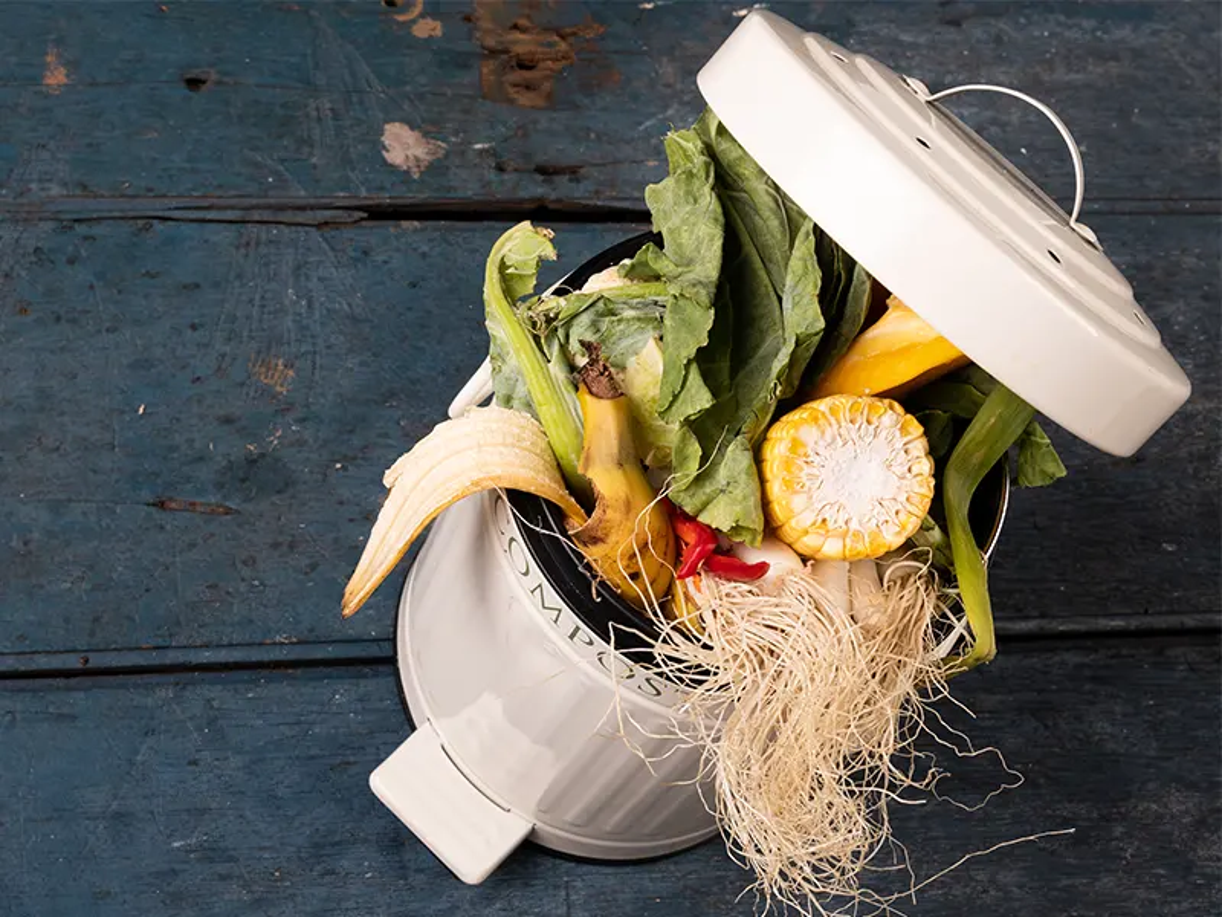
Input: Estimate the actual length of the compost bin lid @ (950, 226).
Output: 6.4 in
